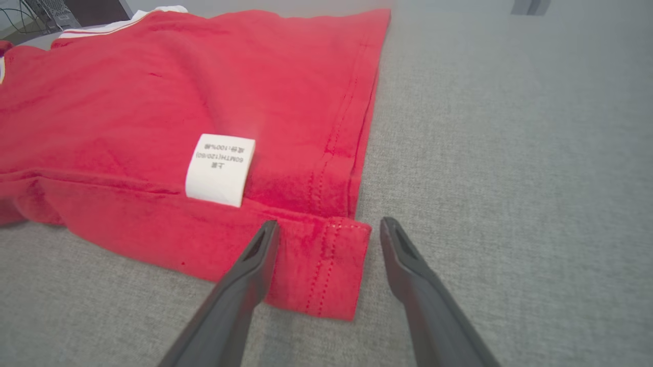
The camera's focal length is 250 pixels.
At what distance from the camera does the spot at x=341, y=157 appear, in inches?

5.3 in

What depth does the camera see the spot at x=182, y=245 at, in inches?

4.4 in

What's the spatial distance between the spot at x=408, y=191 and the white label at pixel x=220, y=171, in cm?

8.9 cm

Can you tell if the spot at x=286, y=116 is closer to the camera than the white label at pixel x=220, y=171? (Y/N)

N

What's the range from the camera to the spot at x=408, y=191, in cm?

12.6 cm

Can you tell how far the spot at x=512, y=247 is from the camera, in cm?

10.7 cm

